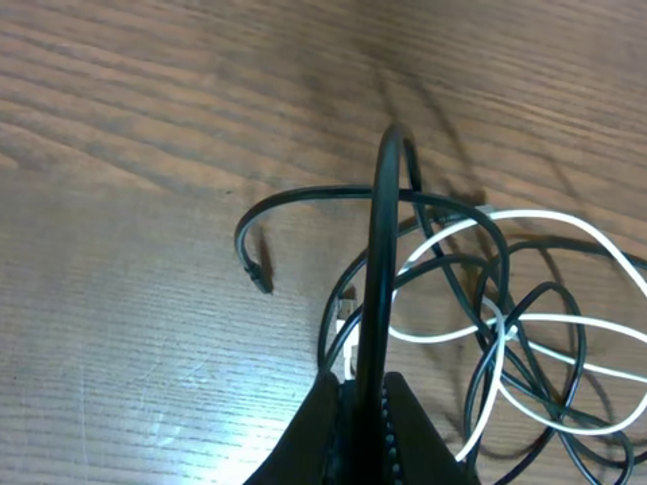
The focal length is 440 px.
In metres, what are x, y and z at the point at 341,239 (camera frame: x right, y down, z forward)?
(0.011, -0.002, 0.262)

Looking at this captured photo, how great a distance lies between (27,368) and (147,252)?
0.089 metres

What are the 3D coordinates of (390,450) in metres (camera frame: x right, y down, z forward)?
(0.011, 0.033, 0.068)

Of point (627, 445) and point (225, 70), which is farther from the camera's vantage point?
point (627, 445)

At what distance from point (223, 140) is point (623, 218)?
0.263m

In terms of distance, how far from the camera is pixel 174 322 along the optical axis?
25.6 cm

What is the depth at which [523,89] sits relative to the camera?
0.878 ft

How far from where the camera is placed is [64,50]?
246 mm

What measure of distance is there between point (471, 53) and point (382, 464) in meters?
0.258

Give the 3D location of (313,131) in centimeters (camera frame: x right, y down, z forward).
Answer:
(-0.5, -6.5, 25.8)

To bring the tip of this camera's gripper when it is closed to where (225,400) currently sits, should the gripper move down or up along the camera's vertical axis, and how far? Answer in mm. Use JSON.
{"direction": "down", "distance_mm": 59}

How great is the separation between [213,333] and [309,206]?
9.2 cm

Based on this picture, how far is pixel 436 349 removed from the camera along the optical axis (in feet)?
0.886

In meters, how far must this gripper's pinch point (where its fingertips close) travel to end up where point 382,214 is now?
0.041

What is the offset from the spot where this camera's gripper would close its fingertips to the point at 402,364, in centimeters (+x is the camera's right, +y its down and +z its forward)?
(4.2, 4.2, 17.4)

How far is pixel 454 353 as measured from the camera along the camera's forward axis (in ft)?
0.889

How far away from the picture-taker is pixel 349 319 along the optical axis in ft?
0.838

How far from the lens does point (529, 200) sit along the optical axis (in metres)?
0.271

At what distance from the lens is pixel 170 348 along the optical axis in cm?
25.7

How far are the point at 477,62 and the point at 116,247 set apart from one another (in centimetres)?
24.0

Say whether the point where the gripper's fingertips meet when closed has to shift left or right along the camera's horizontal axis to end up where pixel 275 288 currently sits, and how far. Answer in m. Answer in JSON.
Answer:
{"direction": "left", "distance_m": 0.035}

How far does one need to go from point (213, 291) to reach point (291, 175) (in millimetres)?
80

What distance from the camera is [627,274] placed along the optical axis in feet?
0.914

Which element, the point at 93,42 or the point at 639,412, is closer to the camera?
the point at 93,42
